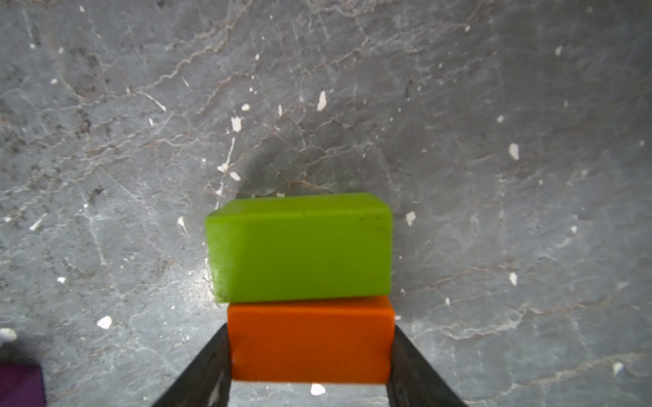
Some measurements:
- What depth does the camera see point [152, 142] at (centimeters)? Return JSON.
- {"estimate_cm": 9.7}
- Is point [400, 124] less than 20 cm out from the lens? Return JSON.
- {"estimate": true}
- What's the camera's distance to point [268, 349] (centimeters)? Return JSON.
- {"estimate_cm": 8.1}
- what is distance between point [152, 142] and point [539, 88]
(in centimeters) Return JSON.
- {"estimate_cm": 16.2}
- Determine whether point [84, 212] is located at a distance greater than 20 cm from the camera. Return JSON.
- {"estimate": false}
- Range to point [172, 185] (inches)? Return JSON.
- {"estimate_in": 3.9}
